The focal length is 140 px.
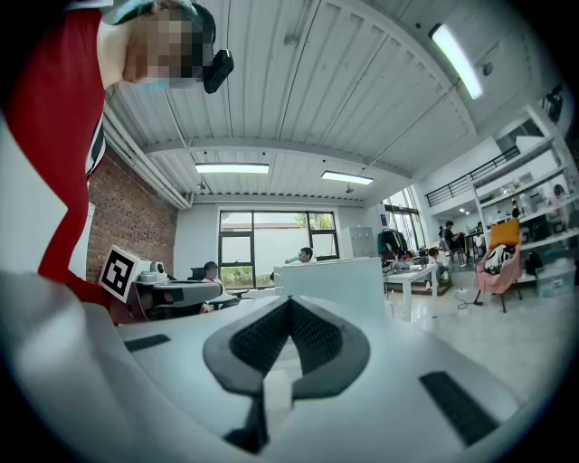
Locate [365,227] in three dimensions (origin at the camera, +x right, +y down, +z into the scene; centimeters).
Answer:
(216.9, -5.4, 363.2)

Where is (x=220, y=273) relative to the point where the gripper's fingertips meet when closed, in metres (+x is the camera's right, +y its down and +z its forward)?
(-1.759, 1.081, 3.093)

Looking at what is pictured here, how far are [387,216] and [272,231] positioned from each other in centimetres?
403.3

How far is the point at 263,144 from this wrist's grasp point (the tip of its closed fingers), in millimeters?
2178

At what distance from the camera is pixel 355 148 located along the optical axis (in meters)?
2.083

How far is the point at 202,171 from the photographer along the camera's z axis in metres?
1.853

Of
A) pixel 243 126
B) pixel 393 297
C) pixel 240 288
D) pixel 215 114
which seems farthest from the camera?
pixel 240 288

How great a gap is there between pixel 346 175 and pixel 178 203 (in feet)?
12.197

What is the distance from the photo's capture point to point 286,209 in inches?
152.12

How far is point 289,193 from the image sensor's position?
11.966ft

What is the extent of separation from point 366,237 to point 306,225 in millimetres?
1783

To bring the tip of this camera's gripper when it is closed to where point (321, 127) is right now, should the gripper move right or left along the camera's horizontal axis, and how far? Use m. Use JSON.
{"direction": "right", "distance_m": 0.471}

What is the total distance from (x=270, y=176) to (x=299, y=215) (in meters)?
1.591

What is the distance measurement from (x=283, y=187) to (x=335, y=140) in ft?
5.513

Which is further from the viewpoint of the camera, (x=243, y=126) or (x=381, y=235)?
(x=381, y=235)

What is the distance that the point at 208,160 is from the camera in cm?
208.9

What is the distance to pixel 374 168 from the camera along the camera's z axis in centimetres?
233.2

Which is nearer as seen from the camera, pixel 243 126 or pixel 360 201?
pixel 243 126

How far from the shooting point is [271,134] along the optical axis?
1.767m

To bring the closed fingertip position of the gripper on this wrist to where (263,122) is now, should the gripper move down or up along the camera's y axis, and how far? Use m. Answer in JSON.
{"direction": "up", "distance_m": 1.496}

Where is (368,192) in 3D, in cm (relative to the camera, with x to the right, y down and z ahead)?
(240.7, -112.9, 374.4)

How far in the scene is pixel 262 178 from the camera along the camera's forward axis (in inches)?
112.10

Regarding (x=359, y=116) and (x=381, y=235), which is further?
(x=381, y=235)

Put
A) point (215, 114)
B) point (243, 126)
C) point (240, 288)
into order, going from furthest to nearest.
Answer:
point (240, 288)
point (243, 126)
point (215, 114)

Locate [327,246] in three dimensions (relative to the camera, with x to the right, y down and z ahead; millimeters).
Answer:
(1161, 516, 4012)

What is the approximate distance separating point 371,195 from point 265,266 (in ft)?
12.637

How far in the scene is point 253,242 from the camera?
355.6 centimetres
